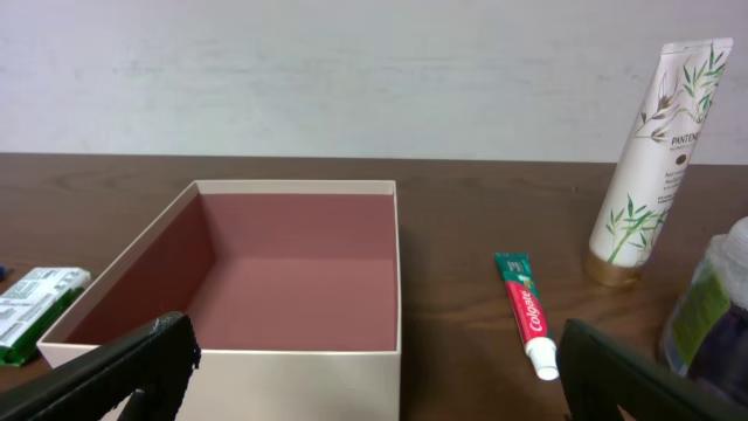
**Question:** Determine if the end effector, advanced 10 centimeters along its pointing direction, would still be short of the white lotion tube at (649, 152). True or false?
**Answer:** true

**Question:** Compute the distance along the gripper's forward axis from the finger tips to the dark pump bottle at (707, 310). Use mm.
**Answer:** 115 millimeters forward.

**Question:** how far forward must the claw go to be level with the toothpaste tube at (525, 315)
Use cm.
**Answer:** Approx. 16.9 centimeters.

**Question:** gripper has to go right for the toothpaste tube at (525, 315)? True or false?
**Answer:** true

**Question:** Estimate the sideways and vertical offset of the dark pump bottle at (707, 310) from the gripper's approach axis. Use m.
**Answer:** The in-plane displacement from the gripper axis to the dark pump bottle at (707, 310) amounts to 0.208 meters right and 0.083 meters down.

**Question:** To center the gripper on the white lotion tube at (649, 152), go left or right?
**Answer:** The answer is right.

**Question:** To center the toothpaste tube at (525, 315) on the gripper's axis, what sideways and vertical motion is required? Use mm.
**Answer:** To center the toothpaste tube at (525, 315) on the tool axis, the gripper moves 123 millimeters right and 131 millimeters down.

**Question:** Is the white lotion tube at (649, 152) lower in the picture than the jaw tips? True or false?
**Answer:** False.

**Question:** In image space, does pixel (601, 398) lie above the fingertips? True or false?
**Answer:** False.

